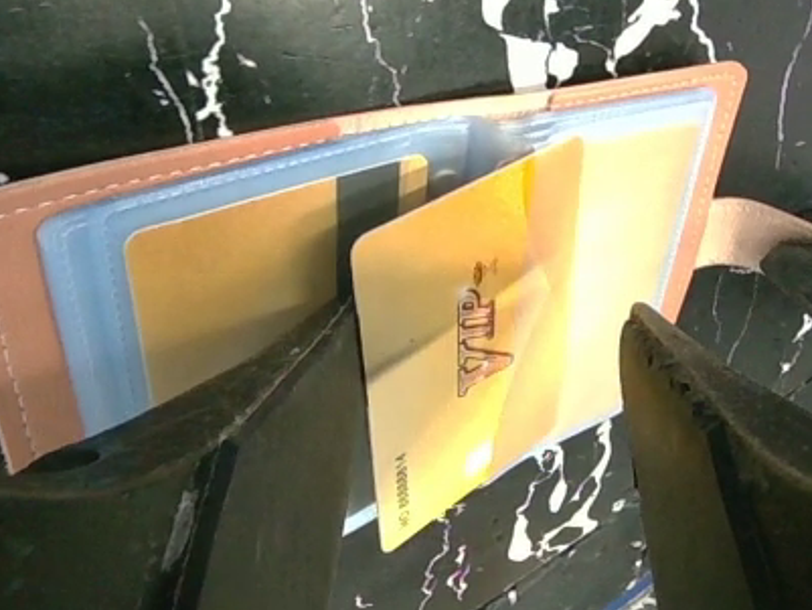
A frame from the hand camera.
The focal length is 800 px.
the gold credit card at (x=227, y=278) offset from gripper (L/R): left by 4 centimeters
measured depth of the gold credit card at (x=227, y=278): 13 centimeters
